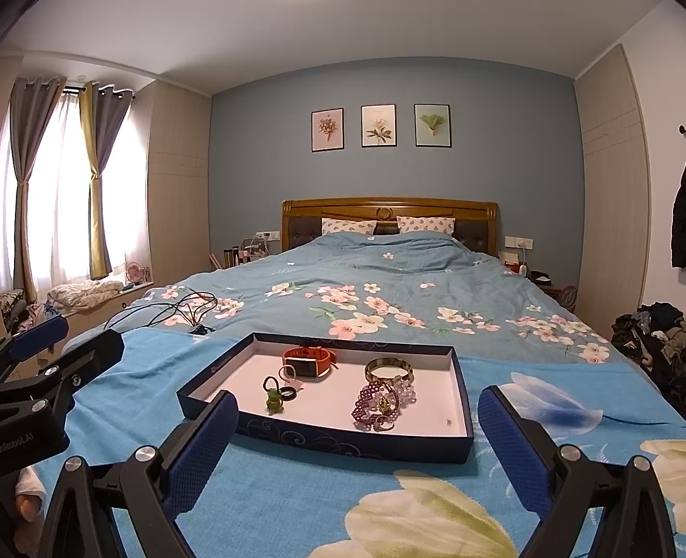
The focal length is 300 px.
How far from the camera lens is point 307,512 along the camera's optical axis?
16.6 centimetres

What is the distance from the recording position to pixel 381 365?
0.389 m

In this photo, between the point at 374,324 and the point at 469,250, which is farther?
the point at 469,250

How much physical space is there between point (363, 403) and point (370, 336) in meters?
0.349

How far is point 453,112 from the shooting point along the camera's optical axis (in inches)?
81.85

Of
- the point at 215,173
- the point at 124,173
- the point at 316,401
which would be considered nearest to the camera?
the point at 316,401

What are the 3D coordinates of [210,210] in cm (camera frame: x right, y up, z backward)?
(-140.6, 74.9, -289.3)

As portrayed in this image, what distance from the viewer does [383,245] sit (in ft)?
6.722

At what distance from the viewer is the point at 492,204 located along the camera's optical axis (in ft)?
6.900

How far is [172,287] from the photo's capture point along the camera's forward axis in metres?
1.208

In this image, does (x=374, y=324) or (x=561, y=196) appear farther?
(x=561, y=196)

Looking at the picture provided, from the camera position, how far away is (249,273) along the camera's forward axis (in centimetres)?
143.1

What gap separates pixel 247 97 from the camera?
253.4 cm

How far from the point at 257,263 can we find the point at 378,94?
1.785m

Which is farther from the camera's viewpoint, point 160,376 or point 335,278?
point 335,278

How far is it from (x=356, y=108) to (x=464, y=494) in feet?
8.858

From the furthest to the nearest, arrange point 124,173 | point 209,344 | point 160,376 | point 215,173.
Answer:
point 215,173 > point 124,173 > point 209,344 > point 160,376

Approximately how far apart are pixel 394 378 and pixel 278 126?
2779 millimetres

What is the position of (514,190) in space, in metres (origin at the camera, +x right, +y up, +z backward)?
(1.383, 0.765, -2.068)

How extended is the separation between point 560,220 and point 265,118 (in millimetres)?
2830

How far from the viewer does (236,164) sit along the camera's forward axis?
2.706 metres

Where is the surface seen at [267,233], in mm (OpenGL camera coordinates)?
(-715, 444, -2749)

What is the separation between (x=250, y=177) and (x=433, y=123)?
1.743 m
